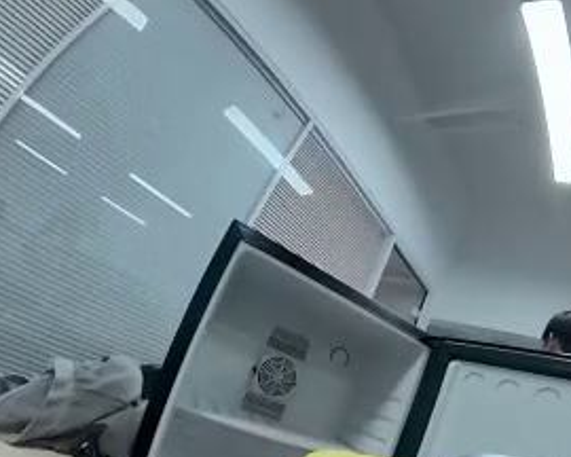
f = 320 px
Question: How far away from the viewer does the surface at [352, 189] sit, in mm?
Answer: About 2210 mm.

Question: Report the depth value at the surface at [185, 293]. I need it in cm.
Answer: About 144.8 cm.

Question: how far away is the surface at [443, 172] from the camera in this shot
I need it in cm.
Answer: About 294.3 cm.

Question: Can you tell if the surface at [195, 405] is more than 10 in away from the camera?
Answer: Yes.

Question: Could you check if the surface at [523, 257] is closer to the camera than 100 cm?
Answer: No.

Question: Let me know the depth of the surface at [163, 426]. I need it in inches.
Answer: About 14.0 in.

